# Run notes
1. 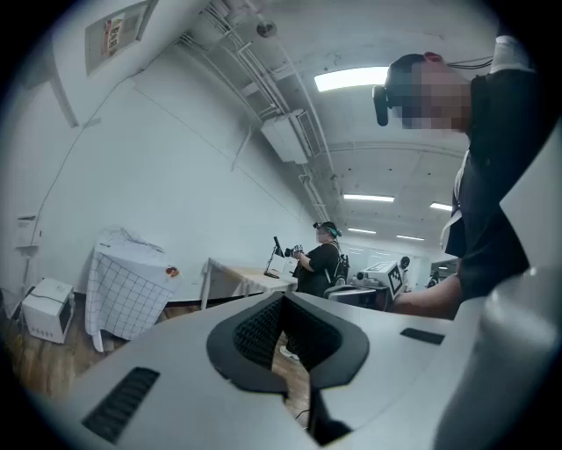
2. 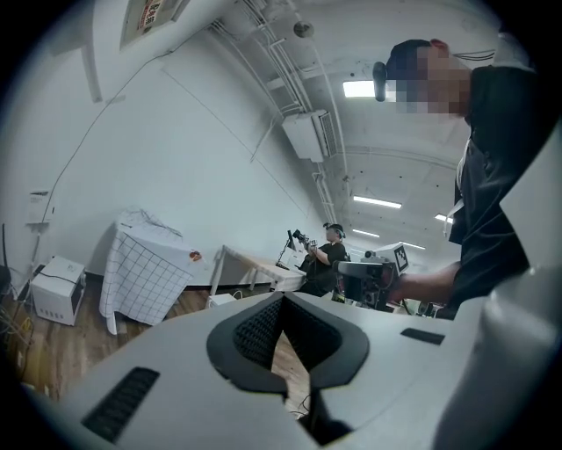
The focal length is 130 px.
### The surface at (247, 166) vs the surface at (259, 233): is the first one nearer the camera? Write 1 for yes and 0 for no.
1

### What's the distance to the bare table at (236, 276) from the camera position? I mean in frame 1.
I'd say 1.30 m.

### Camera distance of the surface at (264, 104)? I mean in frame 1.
The depth is 1.88 m.

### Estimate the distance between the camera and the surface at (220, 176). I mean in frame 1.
About 1.68 m.

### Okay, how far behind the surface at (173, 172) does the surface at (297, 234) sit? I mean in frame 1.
Around 2.65 m deeper.

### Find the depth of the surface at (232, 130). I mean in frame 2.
Looks like 1.48 m.

